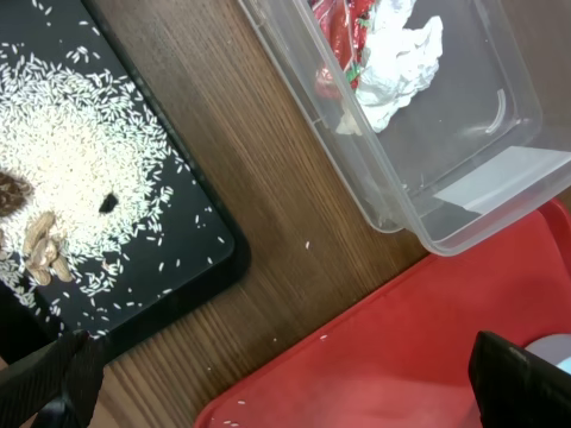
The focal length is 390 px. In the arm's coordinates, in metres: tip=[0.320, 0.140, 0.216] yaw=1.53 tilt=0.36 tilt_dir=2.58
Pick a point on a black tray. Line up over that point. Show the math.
Black tray: at (17, 332)
Spot straight below the gripper: (233, 217)
Offset right in the image ≈ -0.166 m
Offset up in the image ≈ -0.086 m
Image right, in the arm's axes = (cos(yaw), sin(yaw)) = (cos(1.53), sin(1.53)) = (0.041, 0.999)
Image up, in the arm's axes = (-sin(yaw), cos(yaw)) = (-0.999, 0.041)
Move = offset right × image right + offset up × image up = -0.166 × (0.041, 0.999) + (-0.086) × (-0.999, 0.041) = (0.079, -0.169) m
New position = tip + move = (0.320, 0.140) + (0.079, -0.169) = (0.399, -0.029) m
Distance to move = √(0.079² + (-0.169)²) = 0.187 m
Lined up before the move (within 0.02 m)? 0.187 ≥ 0.02, so no
